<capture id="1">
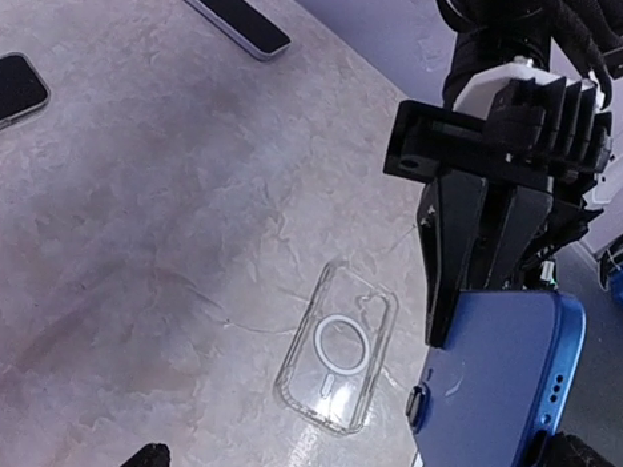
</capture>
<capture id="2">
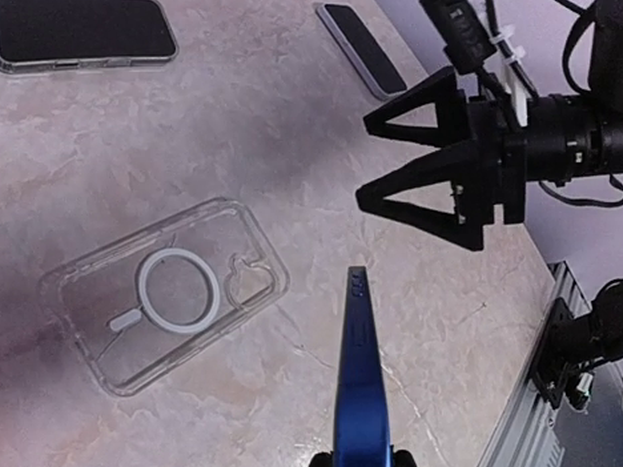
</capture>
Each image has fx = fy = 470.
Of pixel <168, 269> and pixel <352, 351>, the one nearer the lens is pixel <352, 351>.
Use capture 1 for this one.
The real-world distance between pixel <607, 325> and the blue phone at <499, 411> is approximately 73.2 cm.
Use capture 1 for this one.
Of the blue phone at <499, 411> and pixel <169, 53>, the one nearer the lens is the blue phone at <499, 411>.
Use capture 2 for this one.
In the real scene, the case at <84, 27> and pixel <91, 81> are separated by 4.7 cm, point to point.
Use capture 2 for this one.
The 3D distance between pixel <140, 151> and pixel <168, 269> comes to 8.7 cm.
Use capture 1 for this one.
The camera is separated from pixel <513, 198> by 19.0 cm.
